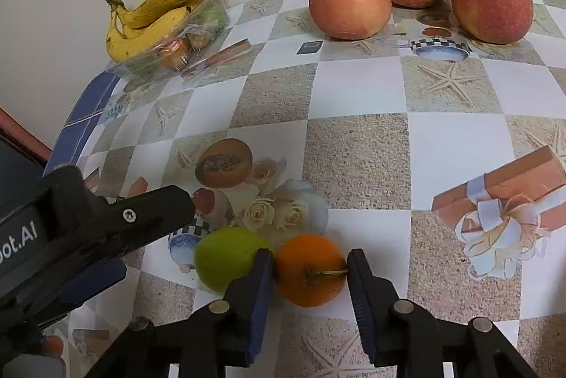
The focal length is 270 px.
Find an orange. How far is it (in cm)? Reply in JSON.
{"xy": [310, 269], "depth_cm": 11.1}
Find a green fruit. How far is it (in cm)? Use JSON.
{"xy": [226, 258], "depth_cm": 12.1}
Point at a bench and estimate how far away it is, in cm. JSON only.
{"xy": [361, 154], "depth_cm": 15.7}
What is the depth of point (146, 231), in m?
0.081
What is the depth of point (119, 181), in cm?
23.5
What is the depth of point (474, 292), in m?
0.110
